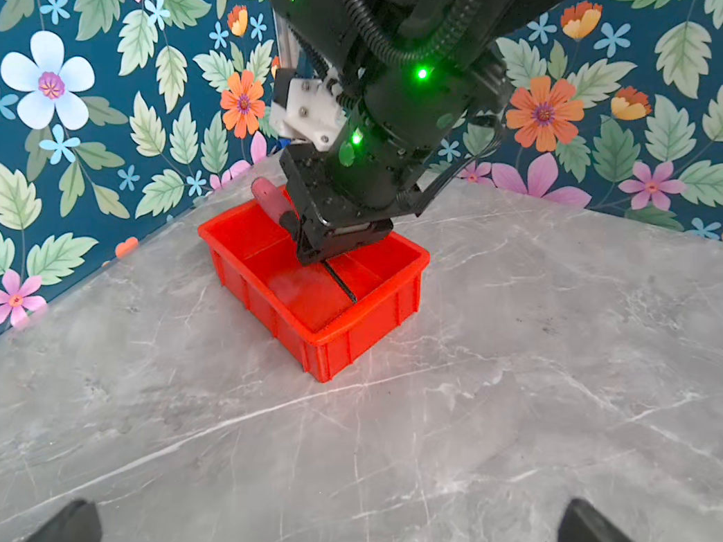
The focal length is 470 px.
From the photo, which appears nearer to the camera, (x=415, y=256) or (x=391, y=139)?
(x=391, y=139)

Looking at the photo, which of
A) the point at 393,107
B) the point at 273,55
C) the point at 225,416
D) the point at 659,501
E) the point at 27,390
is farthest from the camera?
the point at 273,55

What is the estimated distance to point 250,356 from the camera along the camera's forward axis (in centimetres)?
40.5

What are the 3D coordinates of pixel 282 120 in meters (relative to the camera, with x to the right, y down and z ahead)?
(-0.063, -0.110, 0.358)

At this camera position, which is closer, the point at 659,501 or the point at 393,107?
the point at 393,107

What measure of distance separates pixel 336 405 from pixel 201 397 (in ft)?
0.366

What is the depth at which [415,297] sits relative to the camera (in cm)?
41.7

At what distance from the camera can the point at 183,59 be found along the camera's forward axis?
563mm

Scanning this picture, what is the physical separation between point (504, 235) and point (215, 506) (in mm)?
373

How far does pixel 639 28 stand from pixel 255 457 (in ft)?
1.746

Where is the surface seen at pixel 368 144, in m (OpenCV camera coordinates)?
(0.002, -0.071, 0.278)

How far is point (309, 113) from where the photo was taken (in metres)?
0.346

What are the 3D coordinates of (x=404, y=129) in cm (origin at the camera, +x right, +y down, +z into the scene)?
(2.2, -7.4, 25.8)

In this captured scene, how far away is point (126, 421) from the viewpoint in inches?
14.26

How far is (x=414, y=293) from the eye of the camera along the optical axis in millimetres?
414

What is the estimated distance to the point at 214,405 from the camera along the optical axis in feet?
1.211

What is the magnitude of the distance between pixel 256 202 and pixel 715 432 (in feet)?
1.370

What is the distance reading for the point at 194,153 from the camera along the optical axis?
612 millimetres

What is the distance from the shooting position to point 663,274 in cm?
45.4

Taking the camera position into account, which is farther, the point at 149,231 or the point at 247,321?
the point at 149,231

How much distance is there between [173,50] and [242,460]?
0.460 m

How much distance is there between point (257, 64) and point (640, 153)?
510 millimetres

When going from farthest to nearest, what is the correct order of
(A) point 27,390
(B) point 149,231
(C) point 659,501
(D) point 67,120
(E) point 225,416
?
(B) point 149,231, (D) point 67,120, (A) point 27,390, (E) point 225,416, (C) point 659,501
